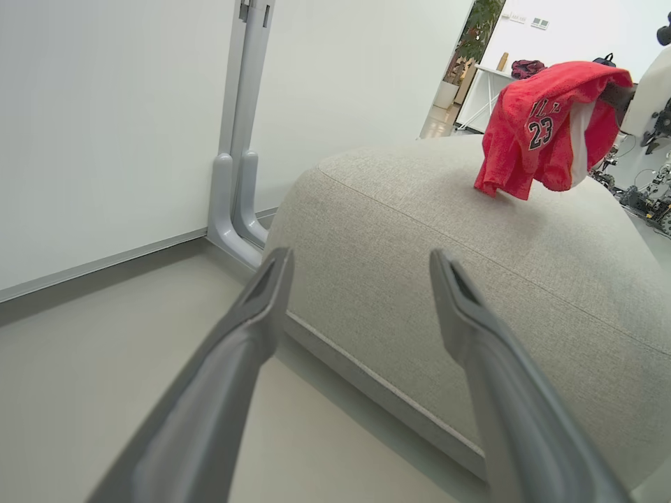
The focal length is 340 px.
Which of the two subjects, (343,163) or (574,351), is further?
(343,163)

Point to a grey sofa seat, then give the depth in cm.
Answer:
[498, 279], 36.2 cm

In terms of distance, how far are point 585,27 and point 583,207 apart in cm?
410.1

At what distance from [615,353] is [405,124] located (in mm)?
1096

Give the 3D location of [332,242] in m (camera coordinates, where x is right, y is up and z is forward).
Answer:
(-0.003, 0.013, 0.449)

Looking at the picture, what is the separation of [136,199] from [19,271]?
0.193 m

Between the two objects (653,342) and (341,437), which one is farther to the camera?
(341,437)

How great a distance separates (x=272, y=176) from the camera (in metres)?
0.819

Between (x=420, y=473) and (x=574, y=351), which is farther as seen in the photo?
(x=420, y=473)

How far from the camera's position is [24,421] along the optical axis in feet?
1.318

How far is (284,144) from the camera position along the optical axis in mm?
800

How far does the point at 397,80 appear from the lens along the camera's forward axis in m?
1.053

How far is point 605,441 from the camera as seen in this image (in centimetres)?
31.9

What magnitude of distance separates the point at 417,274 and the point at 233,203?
1.634 ft

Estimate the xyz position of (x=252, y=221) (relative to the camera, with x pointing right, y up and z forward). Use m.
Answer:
(-0.187, 0.068, 0.786)

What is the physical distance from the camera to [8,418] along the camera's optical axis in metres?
0.399

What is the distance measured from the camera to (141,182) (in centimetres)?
57.3

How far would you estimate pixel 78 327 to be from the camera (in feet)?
1.767
